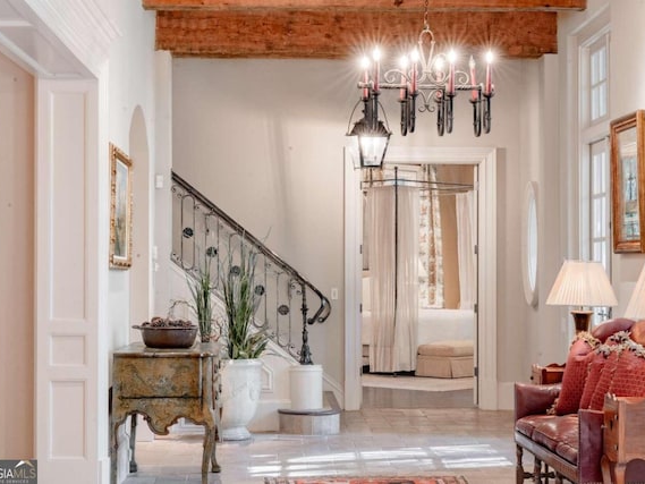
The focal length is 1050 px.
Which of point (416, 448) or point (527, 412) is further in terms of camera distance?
point (416, 448)

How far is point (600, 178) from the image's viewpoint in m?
7.72

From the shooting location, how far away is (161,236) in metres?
8.54

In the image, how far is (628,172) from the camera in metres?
6.69

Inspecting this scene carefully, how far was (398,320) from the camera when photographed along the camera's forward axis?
12.2 metres

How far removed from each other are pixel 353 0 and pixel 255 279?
2.77 m

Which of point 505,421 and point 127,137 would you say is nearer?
point 127,137

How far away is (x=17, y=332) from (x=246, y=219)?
378 cm

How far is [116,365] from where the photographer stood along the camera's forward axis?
19.2ft

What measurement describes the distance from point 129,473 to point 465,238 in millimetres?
7671

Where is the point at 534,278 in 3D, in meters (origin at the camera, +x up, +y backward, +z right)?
(-0.31, -9.07, 1.83)

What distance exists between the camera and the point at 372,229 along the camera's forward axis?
12.3 meters

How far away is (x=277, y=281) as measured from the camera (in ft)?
30.4

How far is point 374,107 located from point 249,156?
10.6ft

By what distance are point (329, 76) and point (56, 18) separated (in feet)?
16.5

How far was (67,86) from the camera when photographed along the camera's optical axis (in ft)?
18.4

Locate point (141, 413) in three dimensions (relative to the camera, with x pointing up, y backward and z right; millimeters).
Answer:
(-949, -5829, -1006)

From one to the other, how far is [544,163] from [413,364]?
14.5 ft

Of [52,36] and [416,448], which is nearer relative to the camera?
[52,36]

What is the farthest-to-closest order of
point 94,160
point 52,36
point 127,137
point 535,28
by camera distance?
point 535,28 > point 127,137 > point 94,160 > point 52,36

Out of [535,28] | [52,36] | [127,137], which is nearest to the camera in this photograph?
[52,36]

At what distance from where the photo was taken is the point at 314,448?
24.5 ft

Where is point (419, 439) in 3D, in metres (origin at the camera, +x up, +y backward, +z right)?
(-1.48, -7.88, 0.73)
